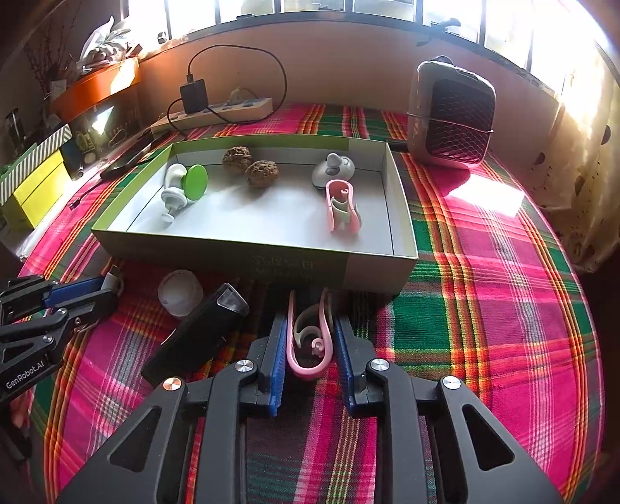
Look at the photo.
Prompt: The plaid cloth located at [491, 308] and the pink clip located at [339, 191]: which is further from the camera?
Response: pink clip

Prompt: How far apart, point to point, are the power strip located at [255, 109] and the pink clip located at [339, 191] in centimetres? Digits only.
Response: 27.7

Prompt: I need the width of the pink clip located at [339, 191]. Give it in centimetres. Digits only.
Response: 2.0

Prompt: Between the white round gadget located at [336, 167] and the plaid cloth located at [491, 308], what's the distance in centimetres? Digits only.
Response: 16.7

